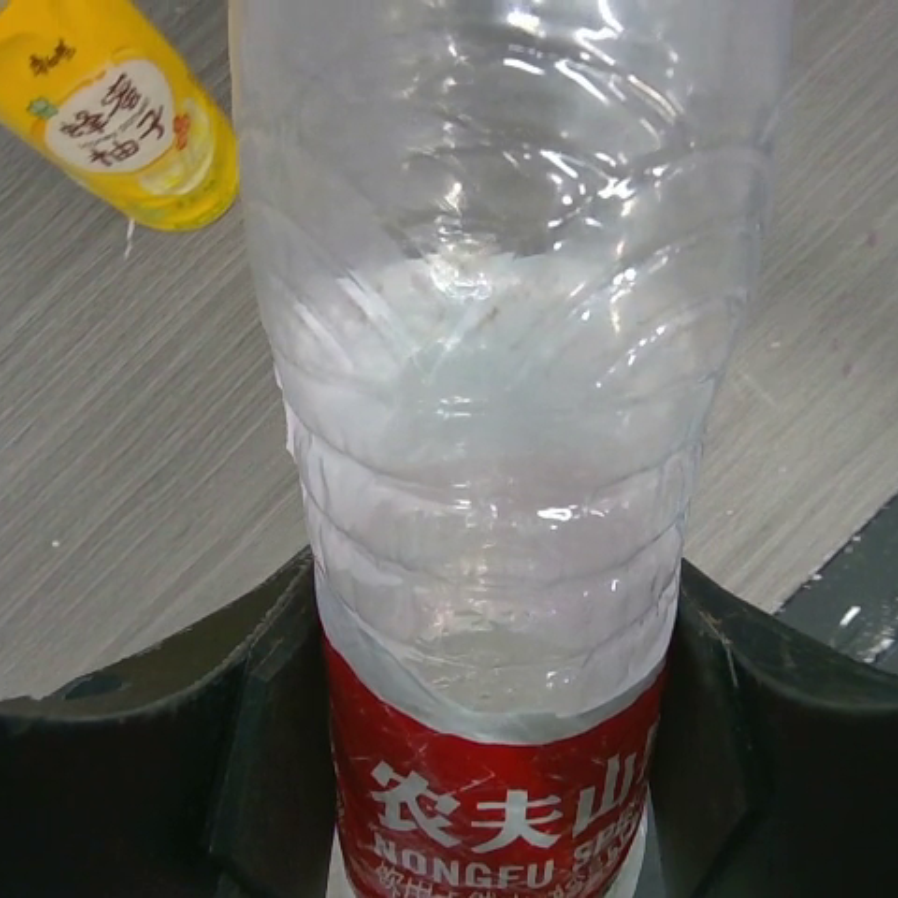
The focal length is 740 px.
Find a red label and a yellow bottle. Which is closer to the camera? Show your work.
Red label: at (444, 814), depth: about 9.3 cm
Yellow bottle: at (86, 83), depth: about 22.9 cm
Comparison: 9.3 < 22.9
Closer: red label
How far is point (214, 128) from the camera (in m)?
0.316
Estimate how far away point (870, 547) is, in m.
0.401
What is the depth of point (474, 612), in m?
0.085
